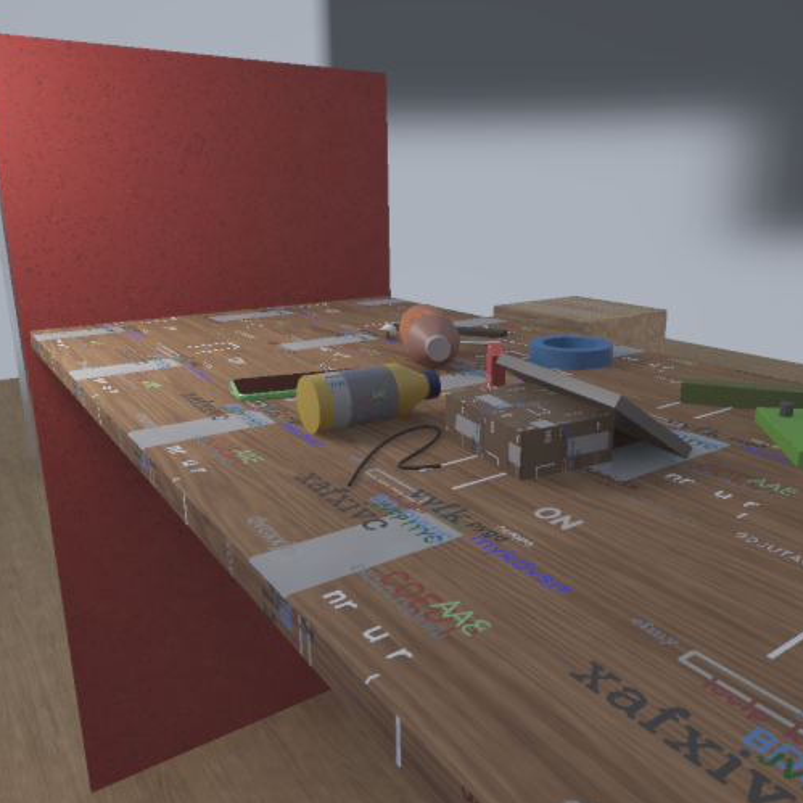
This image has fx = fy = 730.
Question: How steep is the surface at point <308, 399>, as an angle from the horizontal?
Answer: around 89 deg

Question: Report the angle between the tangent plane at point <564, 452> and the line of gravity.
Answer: around 0 deg

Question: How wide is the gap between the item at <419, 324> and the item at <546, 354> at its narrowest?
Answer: around 10 cm

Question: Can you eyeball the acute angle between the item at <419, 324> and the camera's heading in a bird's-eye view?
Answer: around 6 deg

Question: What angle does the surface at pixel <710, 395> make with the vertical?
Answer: around 1 deg

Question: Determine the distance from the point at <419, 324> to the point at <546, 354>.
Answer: around 17 cm

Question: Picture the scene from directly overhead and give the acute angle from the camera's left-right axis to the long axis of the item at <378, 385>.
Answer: around 30 deg

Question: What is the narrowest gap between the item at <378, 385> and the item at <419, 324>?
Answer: around 13 cm

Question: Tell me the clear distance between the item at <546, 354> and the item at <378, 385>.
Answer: around 23 cm

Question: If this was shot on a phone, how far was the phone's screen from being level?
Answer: around 74 deg

